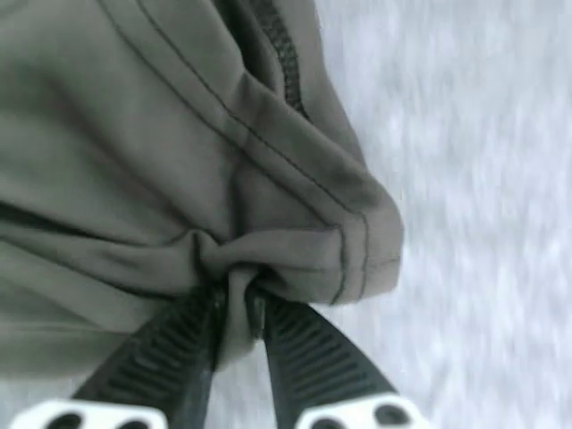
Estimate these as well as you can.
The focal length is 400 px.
Which is nearer to the camera, would you say: point <128, 252> or point <504, 341>?
point <128, 252>
Figure out the depth difference between point <500, 233> and the closer point <125, 38>
3.2 centimetres
What distance separates point <44, 108> from the camera?
11.6 centimetres
distance from point <160, 168> to point <125, 38>?
3.6 centimetres
I'd like to know the distance between point <504, 341> and point <44, 108>.
16.9 centimetres
